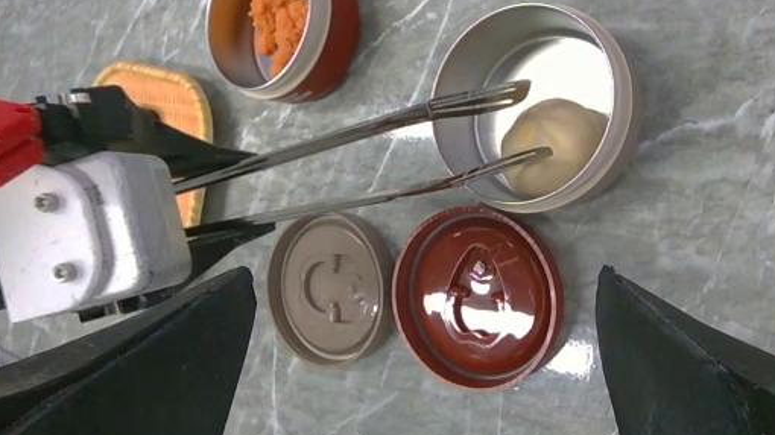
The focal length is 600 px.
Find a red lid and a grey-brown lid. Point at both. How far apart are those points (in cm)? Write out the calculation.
Red lid: pixel (477, 288), depth ~ 38.9 cm
Grey-brown lid: pixel (332, 265), depth ~ 45.2 cm
Offset across the image ~ 10.7 cm
Depth offset = 45.2 - 38.9 = 6.3 cm
Distance = sqrt(offset across the image**2 + depth offset**2) = sqrt(10.7**2 + 6.3**2) = 12.4 cm
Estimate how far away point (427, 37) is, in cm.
42.0
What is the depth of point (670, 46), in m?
0.335
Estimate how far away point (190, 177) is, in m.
0.310
